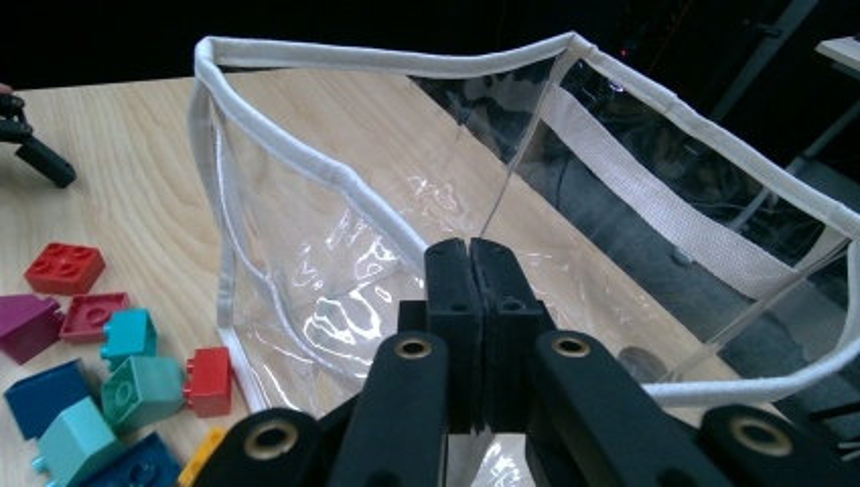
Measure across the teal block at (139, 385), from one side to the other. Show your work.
Real size ≈ 4.2 cm
Edge pixels: (130, 358), (153, 423)
Apparent size = √((153 - 130)² + (423 - 358)²) = 69 px
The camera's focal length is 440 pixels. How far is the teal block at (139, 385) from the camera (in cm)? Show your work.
Distance from the camera = focal length × real size / apparent size = 440 × 4.2 / 69 = 26.8 cm
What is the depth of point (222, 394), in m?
0.264
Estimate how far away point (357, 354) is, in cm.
31.9
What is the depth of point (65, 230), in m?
0.343
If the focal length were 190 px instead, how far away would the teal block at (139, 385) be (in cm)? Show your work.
Distance from the camera = focal length × real size / apparent size = 190 × 4.2 / 69 = 11.6 cm
